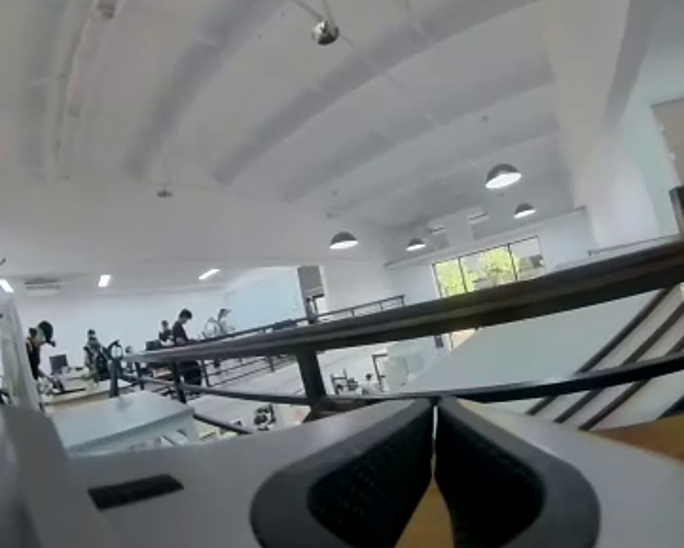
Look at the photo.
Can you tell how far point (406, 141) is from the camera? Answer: Maybe 4.533 m.
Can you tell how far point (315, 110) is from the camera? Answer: Maybe 3.715 m.
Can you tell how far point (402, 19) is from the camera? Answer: Maybe 2.383 m.
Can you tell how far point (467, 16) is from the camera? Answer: Maybe 2.225 m.
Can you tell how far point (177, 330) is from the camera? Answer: Maybe 5.060 m.
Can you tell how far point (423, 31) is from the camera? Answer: Maybe 2.504 m.
